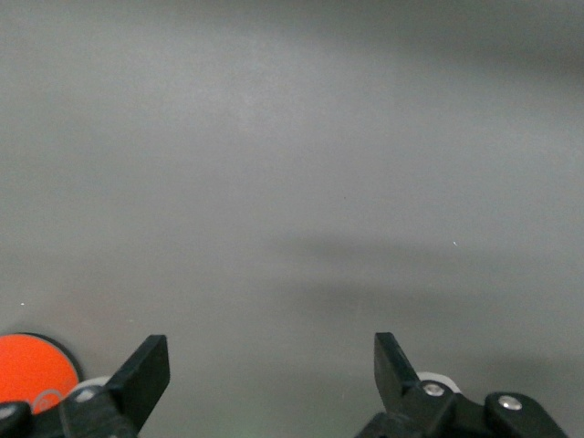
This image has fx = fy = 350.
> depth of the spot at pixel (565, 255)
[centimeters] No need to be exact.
56 centimeters.
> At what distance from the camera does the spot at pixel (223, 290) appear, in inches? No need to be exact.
23 inches.
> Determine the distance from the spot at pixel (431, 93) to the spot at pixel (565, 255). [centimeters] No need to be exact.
34 centimeters.
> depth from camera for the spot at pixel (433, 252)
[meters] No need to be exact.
0.56 meters.
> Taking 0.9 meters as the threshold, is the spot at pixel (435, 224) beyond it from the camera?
No.
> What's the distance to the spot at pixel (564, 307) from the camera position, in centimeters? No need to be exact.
58 centimeters.
